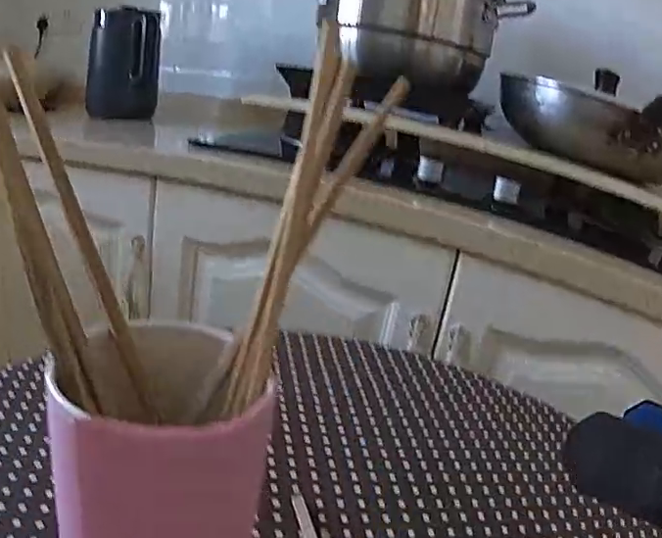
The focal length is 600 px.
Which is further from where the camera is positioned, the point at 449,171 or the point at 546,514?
the point at 449,171

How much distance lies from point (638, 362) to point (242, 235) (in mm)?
505

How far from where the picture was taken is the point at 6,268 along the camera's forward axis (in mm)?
958

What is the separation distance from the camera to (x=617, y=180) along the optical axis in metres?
0.71

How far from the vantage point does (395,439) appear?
38.2 cm

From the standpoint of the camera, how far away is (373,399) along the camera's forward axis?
0.43 m

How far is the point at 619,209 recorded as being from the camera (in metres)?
0.85

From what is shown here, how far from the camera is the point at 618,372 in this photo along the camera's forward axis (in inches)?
25.05

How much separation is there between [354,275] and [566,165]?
31.1 cm

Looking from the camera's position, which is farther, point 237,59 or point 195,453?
point 237,59

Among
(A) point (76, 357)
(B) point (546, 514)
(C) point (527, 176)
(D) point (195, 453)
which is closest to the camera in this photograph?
(D) point (195, 453)

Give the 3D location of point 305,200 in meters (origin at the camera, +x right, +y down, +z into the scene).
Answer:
(-0.009, -0.025, 0.222)

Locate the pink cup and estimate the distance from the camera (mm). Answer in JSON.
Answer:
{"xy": [160, 500], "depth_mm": 175}

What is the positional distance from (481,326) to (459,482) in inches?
13.96

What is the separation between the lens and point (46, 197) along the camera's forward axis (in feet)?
2.89

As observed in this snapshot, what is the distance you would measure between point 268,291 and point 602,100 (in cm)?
66.0

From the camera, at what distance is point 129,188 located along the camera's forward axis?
0.81 metres

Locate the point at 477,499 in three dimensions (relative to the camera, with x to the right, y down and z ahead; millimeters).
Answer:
(91, 133, 337)
